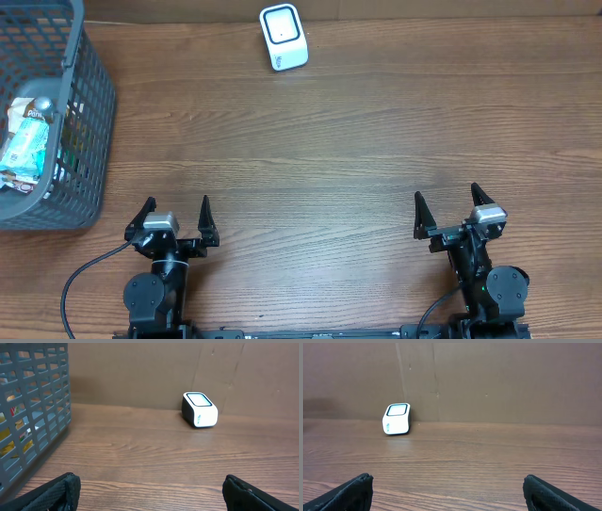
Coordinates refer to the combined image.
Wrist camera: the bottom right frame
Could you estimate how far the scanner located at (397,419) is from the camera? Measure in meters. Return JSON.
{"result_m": 0.534}
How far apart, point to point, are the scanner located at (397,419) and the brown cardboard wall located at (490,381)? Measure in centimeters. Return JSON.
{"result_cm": 36.5}
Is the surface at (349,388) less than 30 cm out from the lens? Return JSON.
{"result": false}
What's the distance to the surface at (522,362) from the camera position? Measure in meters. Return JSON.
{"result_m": 0.512}
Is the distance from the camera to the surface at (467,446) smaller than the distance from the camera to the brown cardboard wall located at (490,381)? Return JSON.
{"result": true}
